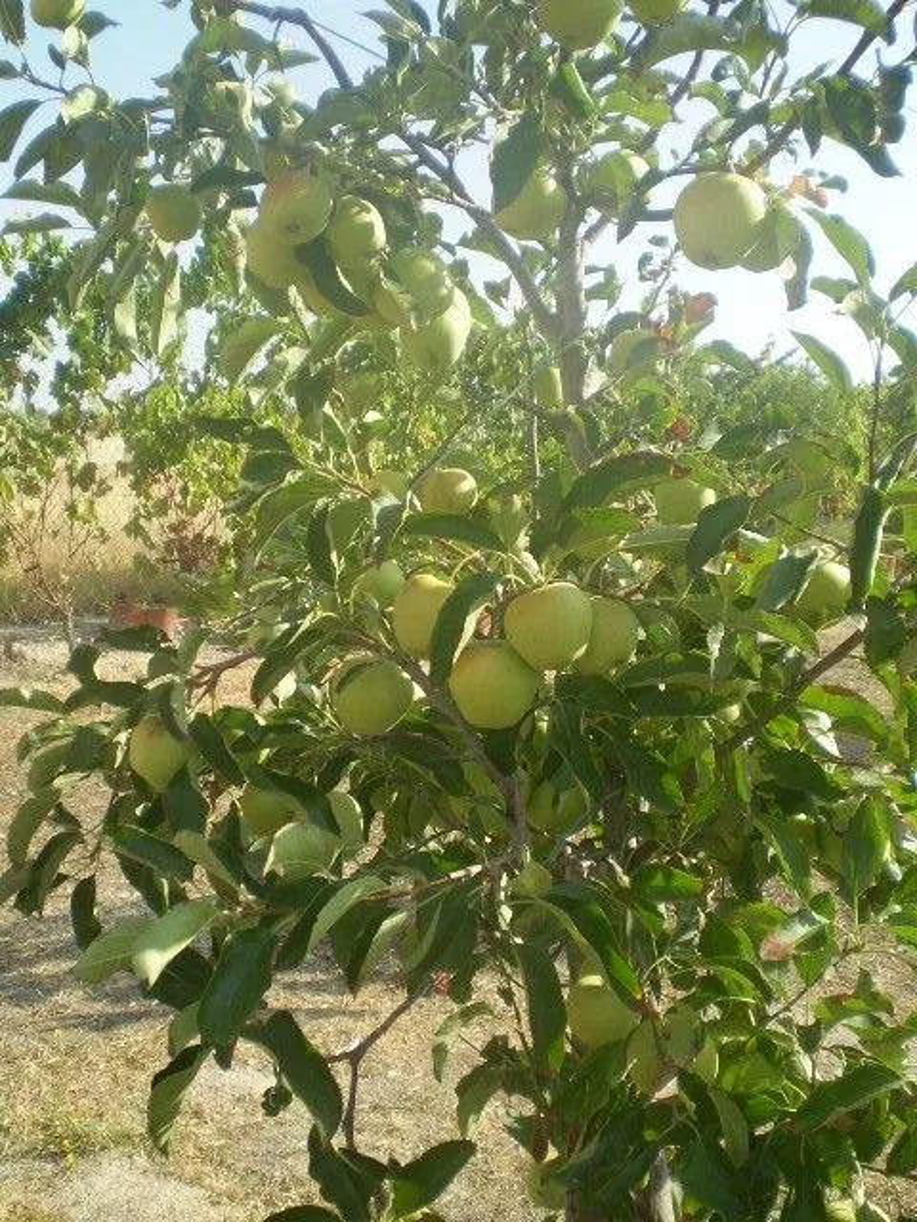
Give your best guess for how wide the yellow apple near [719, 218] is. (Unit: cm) Approx. 7.5 cm.
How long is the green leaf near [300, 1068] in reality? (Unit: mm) Approx. 87 mm.
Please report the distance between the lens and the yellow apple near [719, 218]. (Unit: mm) Approx. 1536 mm.
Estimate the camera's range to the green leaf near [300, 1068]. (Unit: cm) Approx. 138.4 cm.
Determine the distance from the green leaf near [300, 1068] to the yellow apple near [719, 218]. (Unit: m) Approx. 0.699 m.
